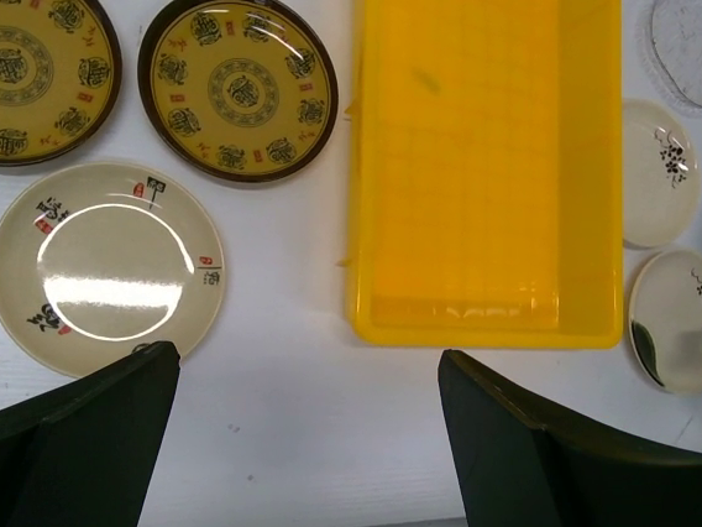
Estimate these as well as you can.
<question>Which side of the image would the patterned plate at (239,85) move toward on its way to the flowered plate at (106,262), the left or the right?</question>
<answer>Left</answer>
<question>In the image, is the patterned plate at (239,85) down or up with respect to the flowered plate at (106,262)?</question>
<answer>Up</answer>
